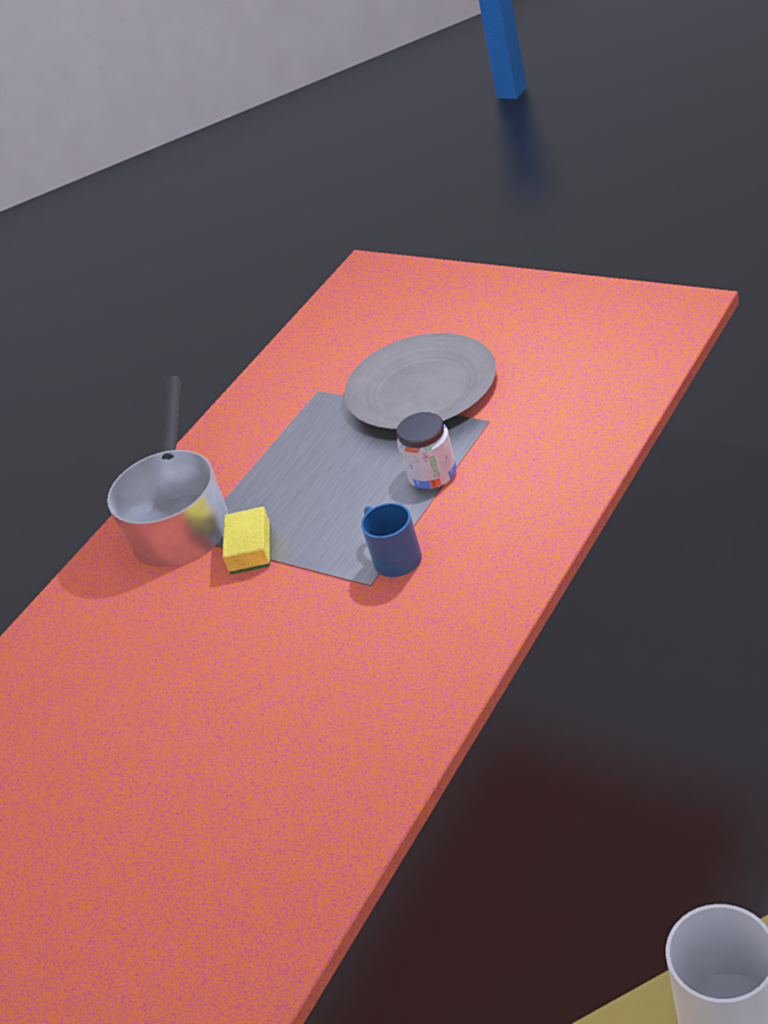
- Order the spot at column 595, row 669 and the jar near column 426, row 450 by distance to the camera: which is closest?
- Pretty sure it's the jar near column 426, row 450.
- Which lies at a shorter distance from the camera: the spot at column 181, row 496 or the mug near column 391, row 539?
- Looks like the mug near column 391, row 539.
- Which of the two, the spot at column 72, row 177 or the pot near column 166, row 496, is further from the camera?
- Farther: the spot at column 72, row 177
- Please report the distance between the lens and the plate near column 420, row 378.
- Maybe 7.8ft.
- I want to know how far the spot at column 410, row 477 is from the camera.
- 7.1ft or so.
- Which of the two, the spot at column 103, row 503 or the spot at column 144, row 501, is further from the camera?
- The more distant is the spot at column 103, row 503.
- Estimate the distance from the camera to the spot at column 675, row 344.
- About 7.5ft from the camera.
